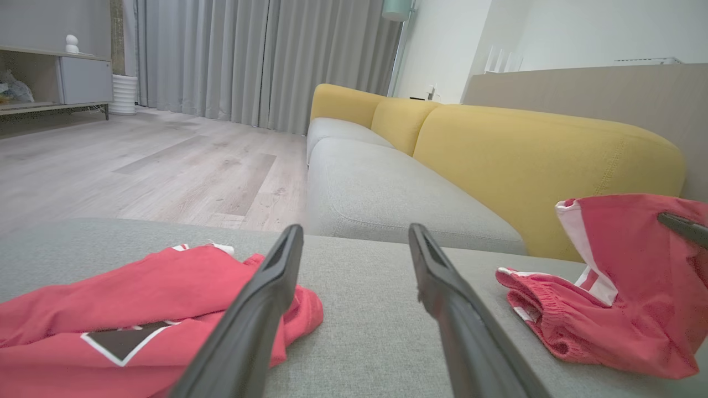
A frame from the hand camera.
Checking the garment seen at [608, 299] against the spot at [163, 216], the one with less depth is the garment seen at [608, 299].
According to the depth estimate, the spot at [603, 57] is 1.17 meters from the camera.
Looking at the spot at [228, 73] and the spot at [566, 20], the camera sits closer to the spot at [566, 20].
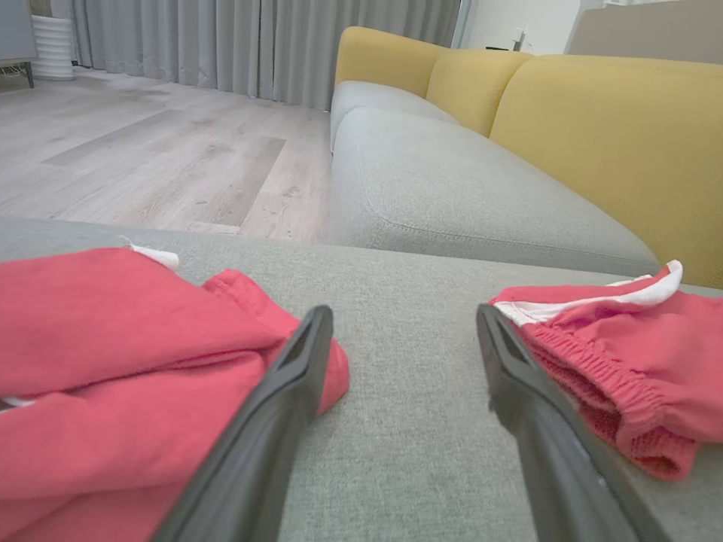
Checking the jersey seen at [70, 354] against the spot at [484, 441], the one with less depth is the jersey seen at [70, 354].
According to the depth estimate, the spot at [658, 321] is 0.21 meters from the camera.
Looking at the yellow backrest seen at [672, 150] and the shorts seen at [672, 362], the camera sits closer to the shorts.
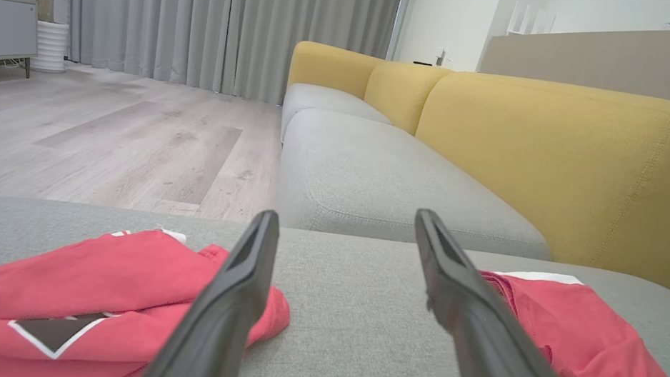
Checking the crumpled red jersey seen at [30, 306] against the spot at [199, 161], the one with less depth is the crumpled red jersey seen at [30, 306].
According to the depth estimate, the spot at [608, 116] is 0.73 meters from the camera.
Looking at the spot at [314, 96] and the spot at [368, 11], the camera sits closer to the spot at [314, 96].
